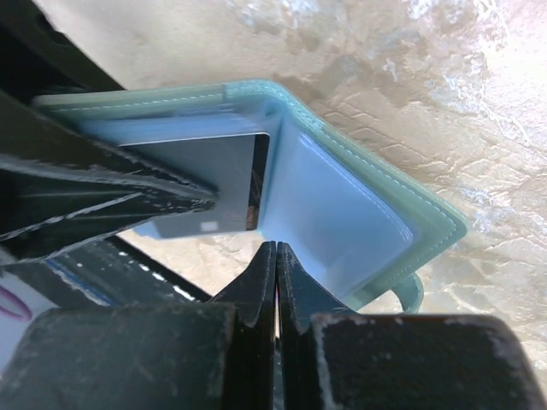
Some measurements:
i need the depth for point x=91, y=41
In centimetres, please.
Approximately 19.4 centimetres.

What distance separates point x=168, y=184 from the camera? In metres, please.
Depth: 0.125 metres.

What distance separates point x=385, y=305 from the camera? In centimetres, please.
The camera is 19.2 centimetres from point x=385, y=305.

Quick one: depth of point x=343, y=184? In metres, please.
Roughly 0.121 metres.

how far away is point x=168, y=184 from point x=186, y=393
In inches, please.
Straight line: 4.1 inches.

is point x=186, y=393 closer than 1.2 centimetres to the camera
no

